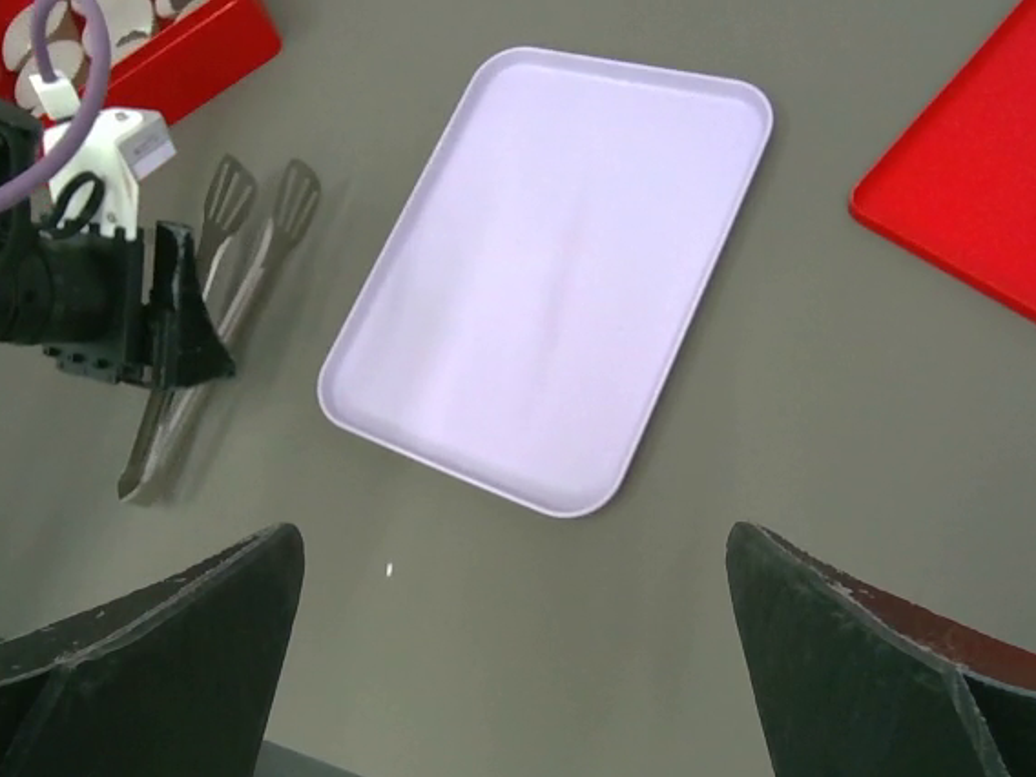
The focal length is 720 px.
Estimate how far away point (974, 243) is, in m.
0.402
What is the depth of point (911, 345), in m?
0.397
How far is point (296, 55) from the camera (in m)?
0.601
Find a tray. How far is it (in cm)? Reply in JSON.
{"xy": [549, 270], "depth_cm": 47.1}
